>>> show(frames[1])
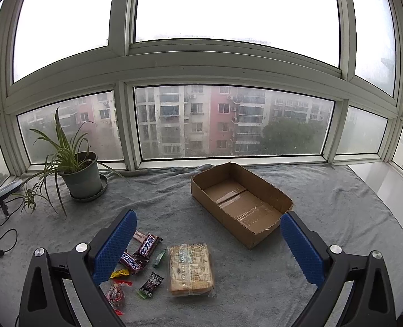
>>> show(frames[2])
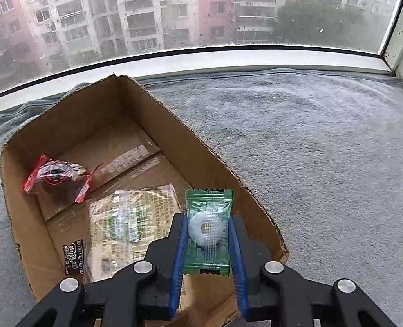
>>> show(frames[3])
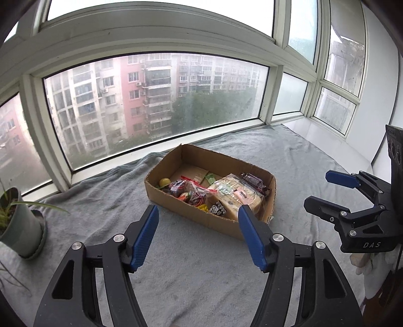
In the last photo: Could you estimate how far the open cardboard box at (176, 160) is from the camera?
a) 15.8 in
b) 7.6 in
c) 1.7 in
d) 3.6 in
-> a
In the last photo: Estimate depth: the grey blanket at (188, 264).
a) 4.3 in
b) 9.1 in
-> b
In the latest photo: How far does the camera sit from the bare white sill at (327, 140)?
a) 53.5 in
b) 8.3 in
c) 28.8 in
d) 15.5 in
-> c
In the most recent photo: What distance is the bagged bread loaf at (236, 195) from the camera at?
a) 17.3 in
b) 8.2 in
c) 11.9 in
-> c
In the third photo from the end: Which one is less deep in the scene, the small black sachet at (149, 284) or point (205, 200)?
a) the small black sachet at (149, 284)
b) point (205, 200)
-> a
